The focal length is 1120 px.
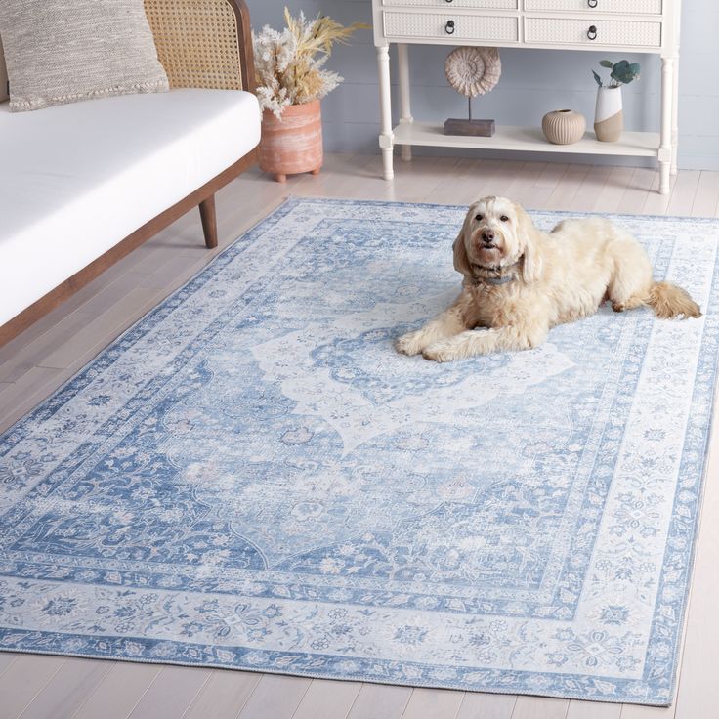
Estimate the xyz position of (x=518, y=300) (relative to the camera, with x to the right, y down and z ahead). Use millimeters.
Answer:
(419, -156, 2959)

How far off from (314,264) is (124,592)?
5.49 ft

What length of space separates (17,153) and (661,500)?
197cm

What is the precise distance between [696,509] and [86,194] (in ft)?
5.47

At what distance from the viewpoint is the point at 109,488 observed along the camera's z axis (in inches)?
98.3

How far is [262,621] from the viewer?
2.06 m

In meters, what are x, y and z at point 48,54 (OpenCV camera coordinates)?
(-0.99, -0.97, 3.57)

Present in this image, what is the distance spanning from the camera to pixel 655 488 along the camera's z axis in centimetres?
237

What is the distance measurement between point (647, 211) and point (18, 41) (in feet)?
7.13

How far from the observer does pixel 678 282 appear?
3.32m

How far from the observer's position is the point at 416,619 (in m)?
2.03

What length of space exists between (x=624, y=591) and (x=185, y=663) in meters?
0.81

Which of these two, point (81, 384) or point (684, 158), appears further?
point (684, 158)

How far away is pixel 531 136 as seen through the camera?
4.28 m

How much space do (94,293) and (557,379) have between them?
1.54 metres

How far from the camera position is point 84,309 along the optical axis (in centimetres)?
344

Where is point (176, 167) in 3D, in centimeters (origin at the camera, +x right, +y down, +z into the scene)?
(-53, -56, 327)

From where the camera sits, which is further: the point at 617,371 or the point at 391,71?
the point at 391,71

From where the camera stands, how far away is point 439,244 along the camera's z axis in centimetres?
370

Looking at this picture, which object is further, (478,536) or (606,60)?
(606,60)

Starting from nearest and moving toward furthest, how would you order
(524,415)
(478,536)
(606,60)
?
1. (478,536)
2. (524,415)
3. (606,60)

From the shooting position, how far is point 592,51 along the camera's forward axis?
419 cm

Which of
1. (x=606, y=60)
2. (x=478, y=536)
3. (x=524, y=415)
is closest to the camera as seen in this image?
(x=478, y=536)
